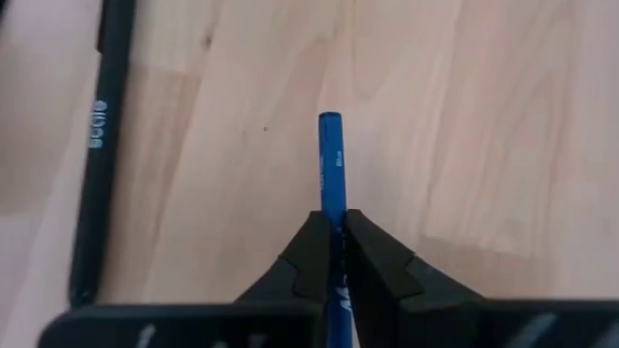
How far is the point at (523, 267) from me, looking through this camera in centimeters? Answer in JSON. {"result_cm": 12.2}
How far from the camera would you say the blue pen at (332, 170) is in centimeters? Answer in JSON. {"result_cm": 10.3}
Estimate the distance that separates the blue pen at (332, 170) and the point at (414, 248). Measure in centimeters. Answer in JSON. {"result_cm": 4.6}
The point at (523, 267) from the point at (491, 151), distance in centimeters? Answer in JSON. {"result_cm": 4.2}
Checking: how far is the point at (126, 276) from my camera right now in centimeters? Answer in JSON. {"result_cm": 12.7}
distance camera the point at (35, 228)
Measure in centimeters. Answer in JSON. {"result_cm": 13.2}
From the camera, how far is the point at (383, 149) in centimeters? Answer in JSON. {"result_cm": 12.9}
Does the point at (414, 248) fall at a range of less than 28 centimeters from the camera? Answer in JSON. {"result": true}
